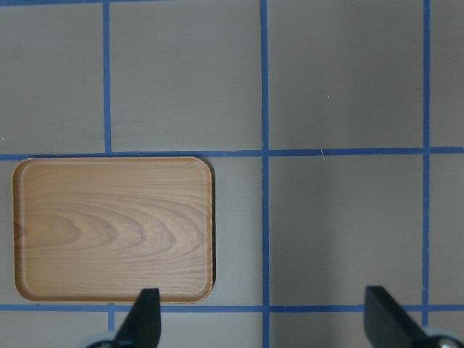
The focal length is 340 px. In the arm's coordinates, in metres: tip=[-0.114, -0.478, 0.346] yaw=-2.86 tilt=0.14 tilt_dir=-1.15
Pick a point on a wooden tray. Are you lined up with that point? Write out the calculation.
Wooden tray: pixel (109, 228)
Where the gripper would land: (249, 218)
Gap right in the picture ~ -0.218 m
Gap up in the picture ~ -0.012 m
Picture right, in the arm's axes = (cos(yaw), sin(yaw)) = (cos(-2.86), sin(-2.86)) = (-0.961, -0.278)
Picture up, in the arm's axes = (-sin(yaw), cos(yaw)) = (0.278, -0.961)
Move = gap right * picture right + gap up * picture up = -0.218 * (-0.961, -0.278) + (-0.012) * (0.278, -0.961) = (0.206, 0.072) m
Goal = tip + move = (-0.114, -0.478) + (0.206, 0.072) = (0.092, -0.406) m
Distance to move = sqrt(0.206**2 + 0.072**2) = 0.218 m
Lined up (within 0.02 m)? 0.218 >= 0.02, so no
